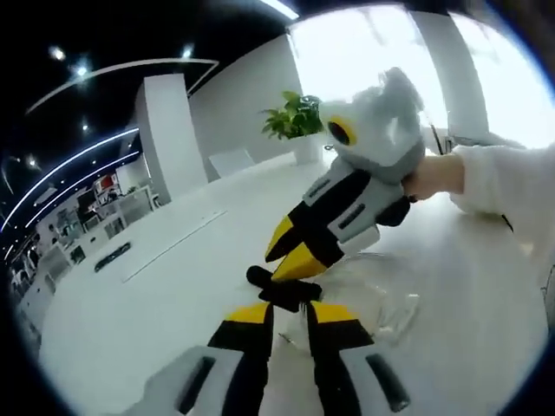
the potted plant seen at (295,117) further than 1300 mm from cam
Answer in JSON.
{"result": false}
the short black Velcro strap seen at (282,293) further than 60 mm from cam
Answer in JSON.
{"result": true}
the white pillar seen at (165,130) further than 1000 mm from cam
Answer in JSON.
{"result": true}
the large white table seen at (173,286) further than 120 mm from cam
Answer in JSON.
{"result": true}
